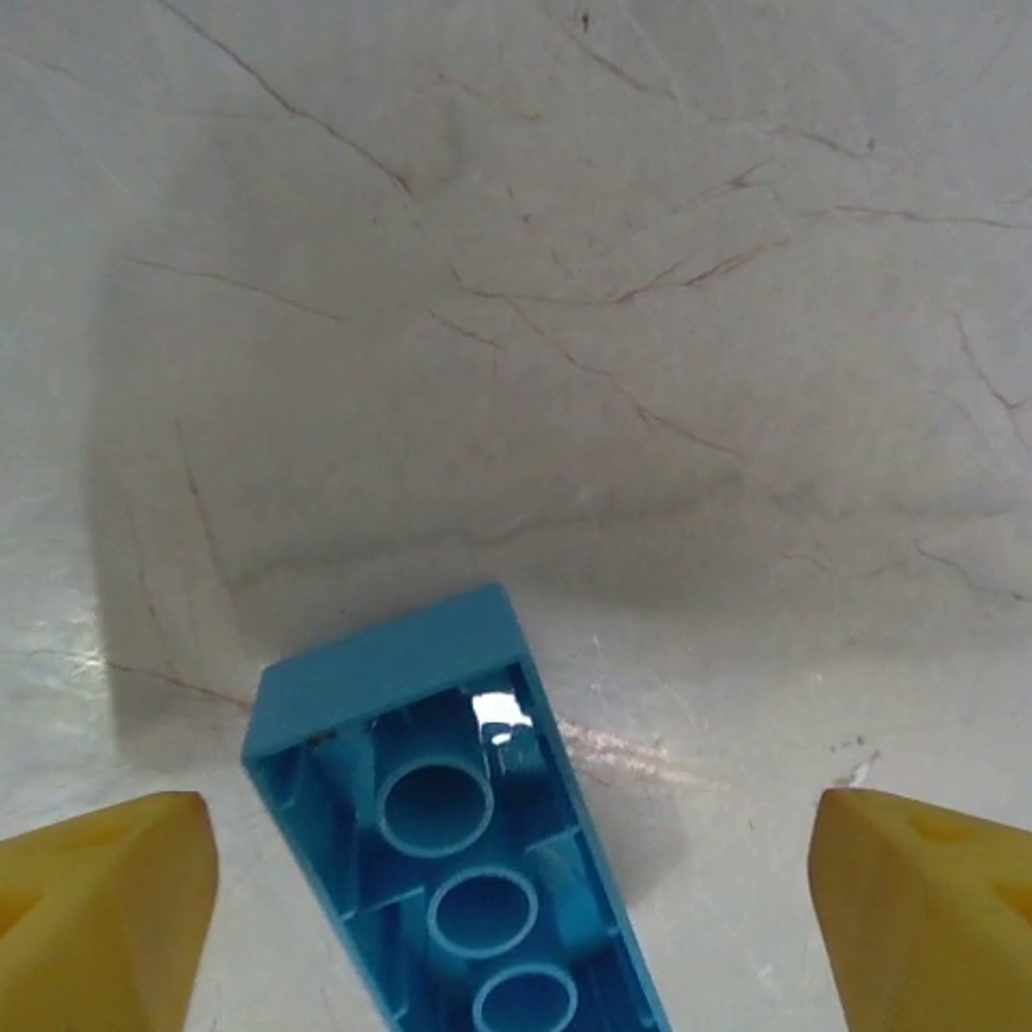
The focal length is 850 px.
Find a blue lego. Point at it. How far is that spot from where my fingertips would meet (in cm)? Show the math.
Where the fingertips would meet: pixel (510, 838), depth ≈ 9.3 cm
Blue lego: pixel (403, 751), depth ≈ 9.2 cm
Forward = object depth − fingertip depth = 9.2 − 9.3 = -0.1 cm
Right of the fingertips ≈ -1.2 cm
Down from the fingertips ≈ -1.0 cm
Straight-line distance = √(forward² + right² + down²) = √((-0.1)² + (-1.2)² + (-1.0)²) = 1.6 cm
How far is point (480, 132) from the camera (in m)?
0.093
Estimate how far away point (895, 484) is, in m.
0.114
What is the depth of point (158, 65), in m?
0.087
